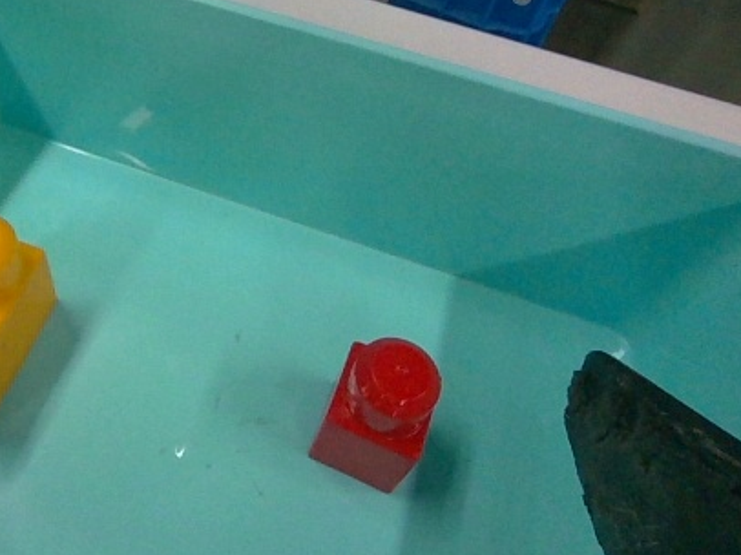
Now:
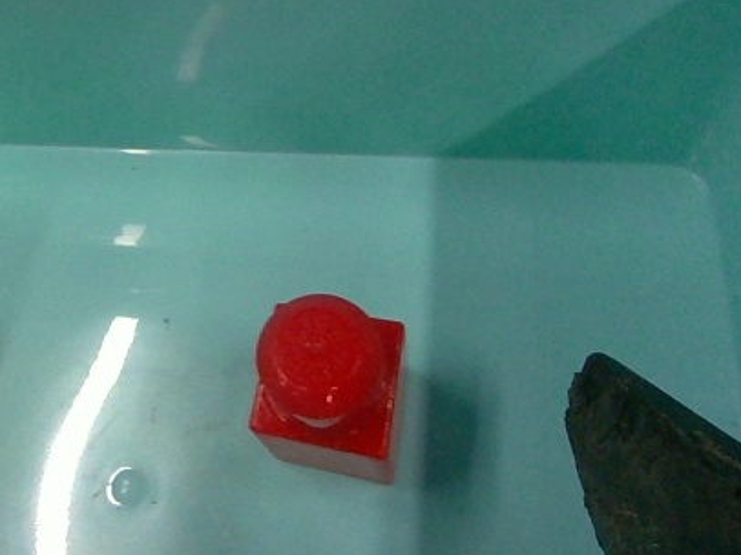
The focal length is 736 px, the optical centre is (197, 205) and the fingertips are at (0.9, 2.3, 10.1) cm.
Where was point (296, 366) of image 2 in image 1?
[387, 379]
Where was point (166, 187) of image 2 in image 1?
[246, 235]
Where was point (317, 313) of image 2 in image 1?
[405, 349]
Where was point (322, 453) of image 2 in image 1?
[365, 452]
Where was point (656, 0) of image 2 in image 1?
[640, 217]
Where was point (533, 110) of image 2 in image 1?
[532, 263]
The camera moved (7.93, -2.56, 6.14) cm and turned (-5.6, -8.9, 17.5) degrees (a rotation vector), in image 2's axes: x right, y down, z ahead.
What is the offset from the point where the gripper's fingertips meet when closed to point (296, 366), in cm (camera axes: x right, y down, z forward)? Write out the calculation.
Match in image 1: (387, 379)
Lens distortion: small
Without the rotation = (387, 379) rotated by (5.6, 8.9, -17.5) degrees = (545, 228)
Shift in x = 545 − 296 = 249 px
Pixels from centre = 545 − 197 = 348 px
Depth = (focal length × move right − pixels from centre × move ahead) / shift = (736 × 7.93 − 348 × 6.14) / 249 = (5836.48 − 2136.72) / 249 = 3699.76 / 249 = 14.9 cm
Right of the camera = (x − centre x) × depth / focal length = (296 − 197) × 14.9 / 736 = 2.0 cm
Down from the camera = (y − centre y) × depth / focal length = (366 − 205) × 14.9 / 736 = 3.3 cm
Offset = (right, down, depth) − fingertips = (2.0, 3.3, 14.9) − (0.9, 2.3, 10.1) = (1.1, 1.0, 4.8) cm
If I closed now, would that point be between the fingertips? no
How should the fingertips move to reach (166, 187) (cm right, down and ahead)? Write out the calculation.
Match in image 1: (246, 235)
Lens distortion: small
Without the rotation = (246, 235) rotated by (5.6, 8.9, -17.5) degrees = (357, 130)
Shift in x = 357 − 166 = 191 px
Pixels from centre = 357 − 197 = 160 px
Depth = (focal length × move right − pixels from centre × move ahead) / shift = (736 × 7.93 − 160 × 6.14) / 191 = (5836.48 − 982.4) / 191 = 4854.08 / 191 = 25.4 cm
Right of the camera = (x − centre x) × depth / focal length = (166 − 197) × 25.4 / 736 = -1.1 cm
Down from the camera = (y − centre y) × depth / focal length = (187 − 205) × 25.4 / 736 = -0.6 cm
Offset = (right, down, depth) − fingertips = (-1.1, -0.6, 25.4) − (0.9, 2.3, 10.1) = (-2.0, -2.9, 15.3) cm
If I closed now, would that point be between the fingertips? no
